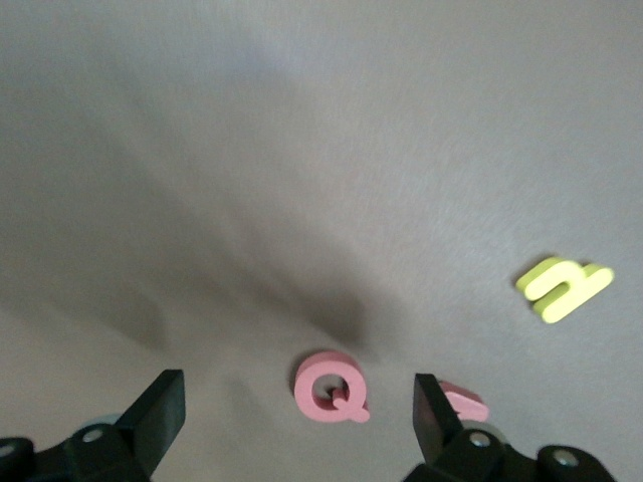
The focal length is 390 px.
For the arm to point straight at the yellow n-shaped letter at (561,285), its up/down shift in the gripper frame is 0.04 meters up.
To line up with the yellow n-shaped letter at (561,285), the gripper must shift right.
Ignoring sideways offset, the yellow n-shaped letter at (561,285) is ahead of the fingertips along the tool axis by 0.01 meters.
